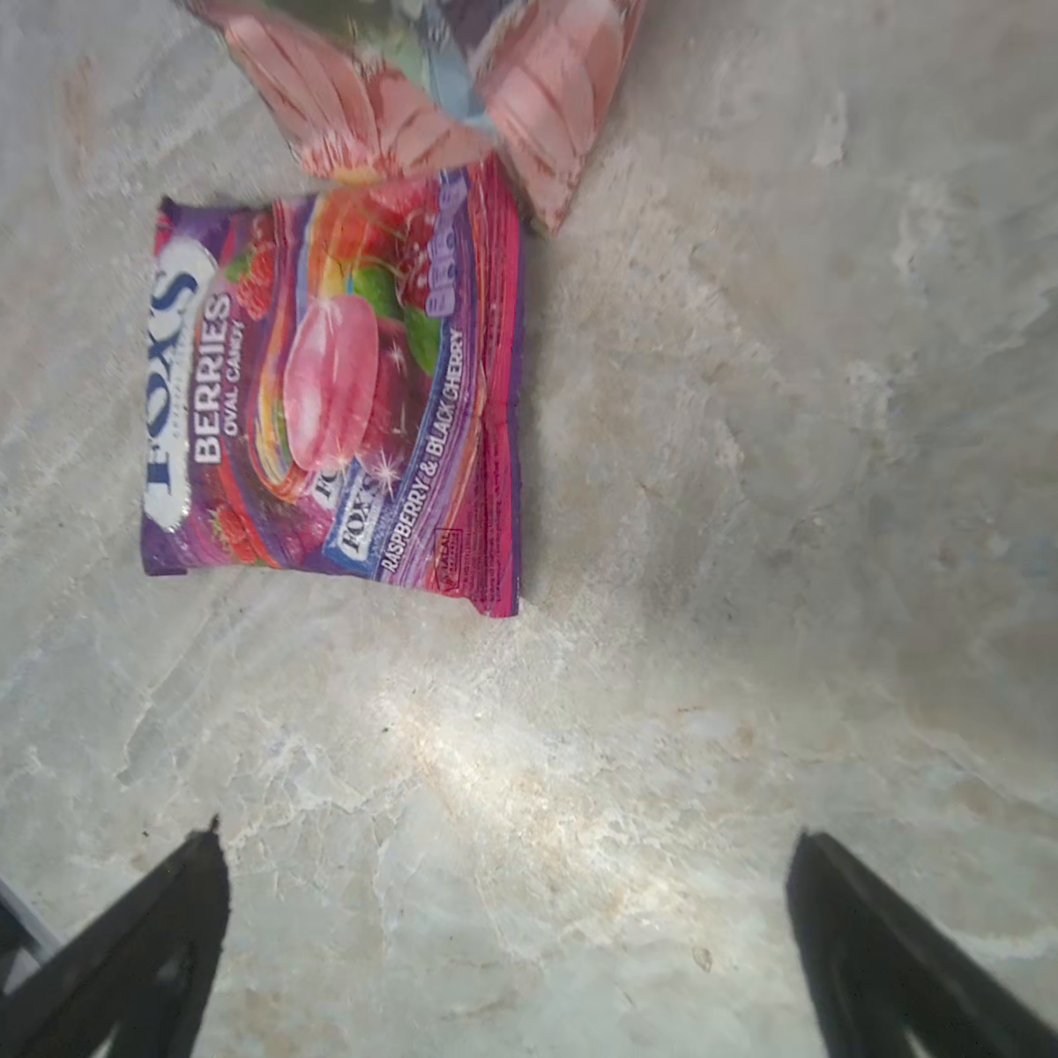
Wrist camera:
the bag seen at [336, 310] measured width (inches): 5.2
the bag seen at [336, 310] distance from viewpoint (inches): 7.3
